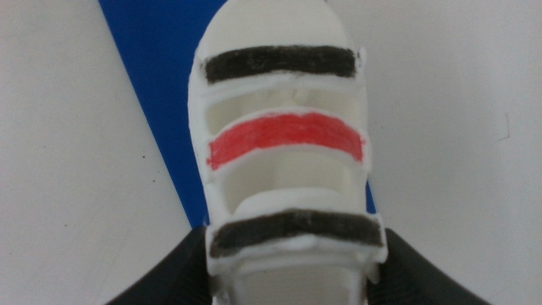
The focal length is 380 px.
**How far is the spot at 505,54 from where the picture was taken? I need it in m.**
0.192 m

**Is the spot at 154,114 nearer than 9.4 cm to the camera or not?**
no

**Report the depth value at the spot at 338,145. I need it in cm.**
10.7 cm

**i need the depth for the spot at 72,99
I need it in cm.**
17.8 cm

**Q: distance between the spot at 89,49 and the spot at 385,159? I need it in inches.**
6.0 in

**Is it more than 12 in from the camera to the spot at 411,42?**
no

